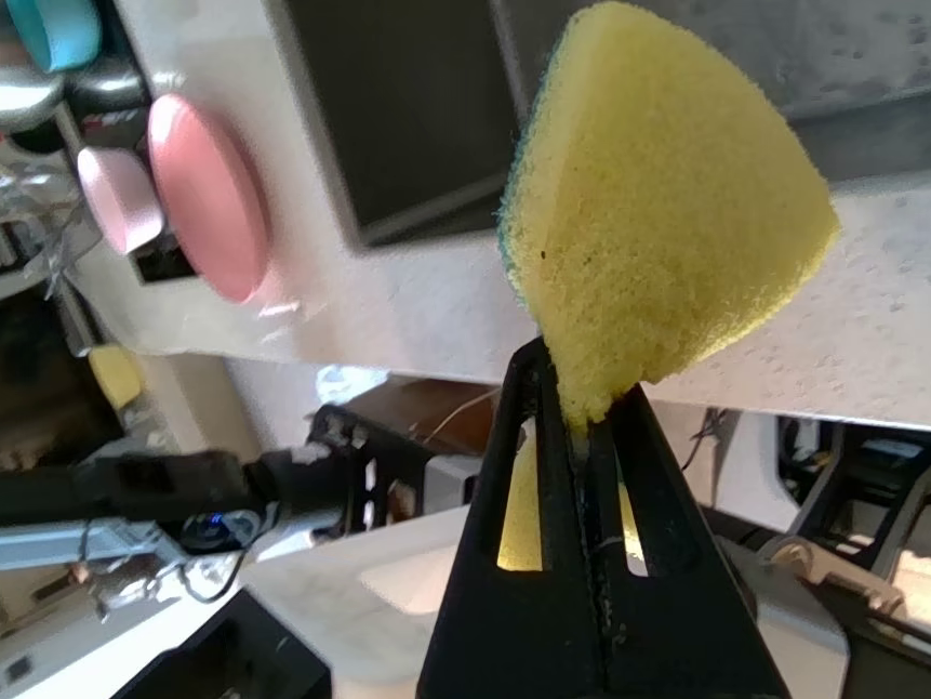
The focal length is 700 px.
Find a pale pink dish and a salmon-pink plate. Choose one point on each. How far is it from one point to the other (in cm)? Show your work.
Pale pink dish: pixel (112, 174), depth ≈ 78.7 cm
Salmon-pink plate: pixel (203, 180), depth ≈ 67.6 cm
Difference in the image plane ≈ 15.6 cm
Depth difference = 78.7 - 67.6 = 11.1 cm
Straight-line distance = sqrt(difference in the image plane^2 + depth difference^2) = sqrt(15.6^2 + 11.1^2) = 19.1 cm
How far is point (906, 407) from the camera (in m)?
0.29
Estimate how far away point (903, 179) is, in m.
0.26
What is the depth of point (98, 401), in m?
1.39
